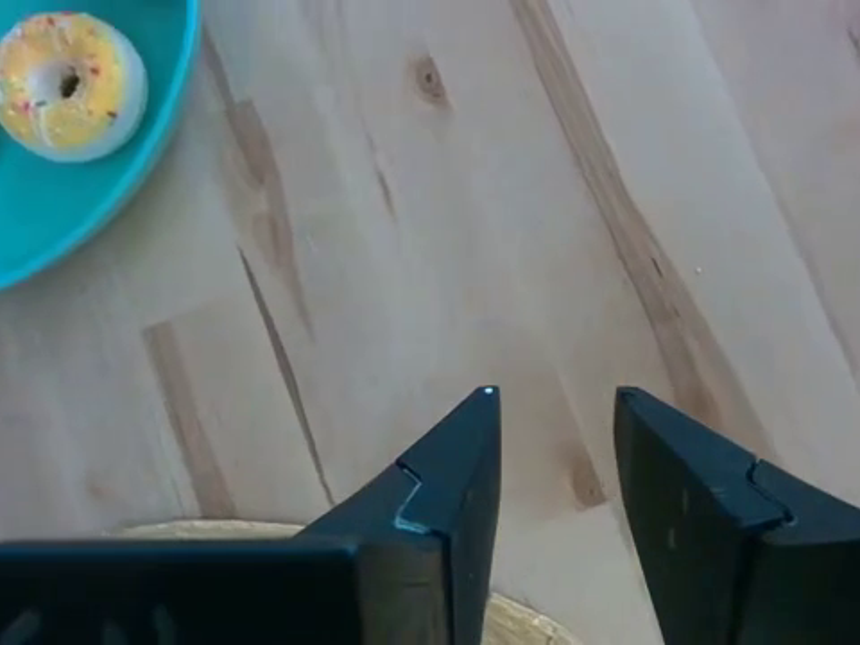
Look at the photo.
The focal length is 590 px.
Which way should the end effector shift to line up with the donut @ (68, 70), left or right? Left
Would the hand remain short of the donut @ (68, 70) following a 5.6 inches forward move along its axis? No
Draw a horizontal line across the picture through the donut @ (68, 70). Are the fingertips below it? Yes
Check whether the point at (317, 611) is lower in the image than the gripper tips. Yes
